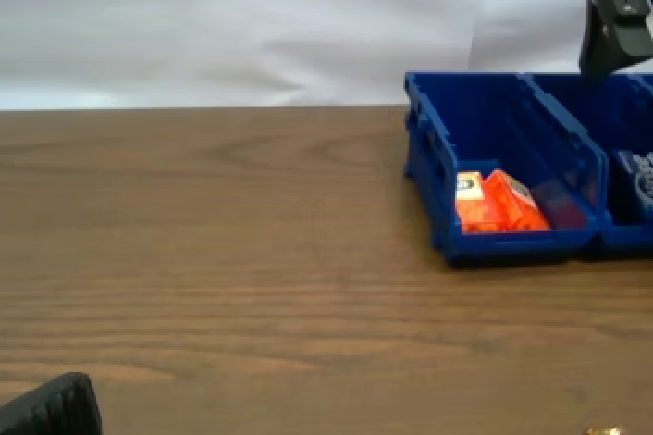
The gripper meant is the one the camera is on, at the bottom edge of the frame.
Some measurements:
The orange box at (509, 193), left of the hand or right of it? right
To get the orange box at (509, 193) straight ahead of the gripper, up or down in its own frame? down
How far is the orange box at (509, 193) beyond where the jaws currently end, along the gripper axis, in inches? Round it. 12
